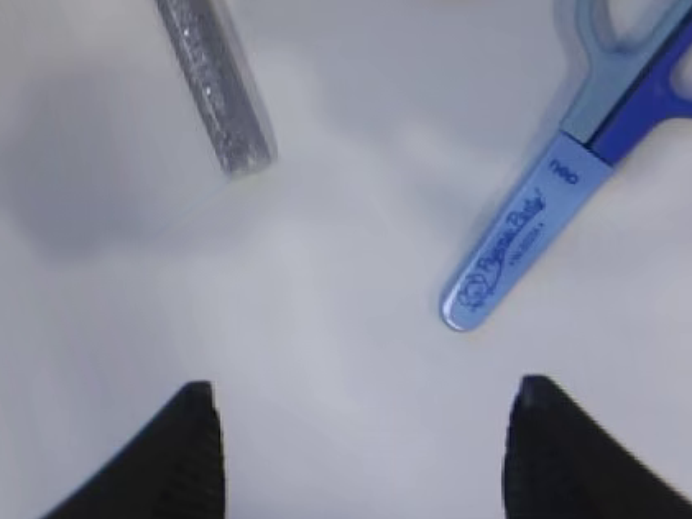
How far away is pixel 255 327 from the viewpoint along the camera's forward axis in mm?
286

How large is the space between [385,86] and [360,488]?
0.462ft

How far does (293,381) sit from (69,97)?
0.129m

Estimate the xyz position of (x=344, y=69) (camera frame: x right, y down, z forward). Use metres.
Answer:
(0.000, -0.058, 0.246)

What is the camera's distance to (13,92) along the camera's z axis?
0.301m

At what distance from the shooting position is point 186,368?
11.97 inches

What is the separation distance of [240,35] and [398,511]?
170 millimetres

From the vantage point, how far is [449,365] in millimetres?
259

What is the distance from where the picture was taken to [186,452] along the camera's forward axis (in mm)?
98

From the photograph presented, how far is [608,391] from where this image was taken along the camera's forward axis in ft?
0.787

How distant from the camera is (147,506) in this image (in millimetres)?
85

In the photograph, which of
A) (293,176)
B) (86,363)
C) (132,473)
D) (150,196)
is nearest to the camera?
(132,473)

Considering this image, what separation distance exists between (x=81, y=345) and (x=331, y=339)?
0.362ft

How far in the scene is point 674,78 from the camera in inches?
8.19

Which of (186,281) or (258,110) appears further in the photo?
(186,281)

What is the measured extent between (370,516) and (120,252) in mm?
132

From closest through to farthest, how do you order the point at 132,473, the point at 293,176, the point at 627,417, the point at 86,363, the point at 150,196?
the point at 132,473 < the point at 627,417 < the point at 293,176 < the point at 150,196 < the point at 86,363

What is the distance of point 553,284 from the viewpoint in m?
0.238

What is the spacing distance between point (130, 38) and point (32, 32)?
0.043 metres

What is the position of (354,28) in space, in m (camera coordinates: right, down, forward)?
(0.002, -0.070, 0.241)

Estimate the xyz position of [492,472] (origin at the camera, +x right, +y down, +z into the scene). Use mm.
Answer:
(48, 69, 264)

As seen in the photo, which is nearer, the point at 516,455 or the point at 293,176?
the point at 516,455

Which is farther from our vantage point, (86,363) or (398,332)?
(86,363)
